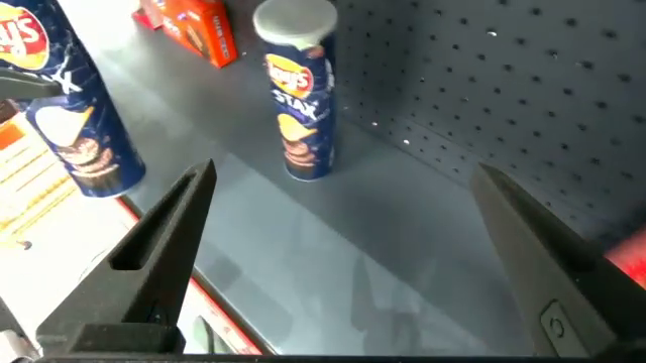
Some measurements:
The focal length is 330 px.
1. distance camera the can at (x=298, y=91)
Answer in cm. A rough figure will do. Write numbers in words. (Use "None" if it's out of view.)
Thirty-one centimetres.
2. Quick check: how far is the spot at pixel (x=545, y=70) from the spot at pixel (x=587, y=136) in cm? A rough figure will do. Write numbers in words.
Seven centimetres.
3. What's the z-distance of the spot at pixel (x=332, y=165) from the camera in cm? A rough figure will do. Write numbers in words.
Forty-four centimetres.
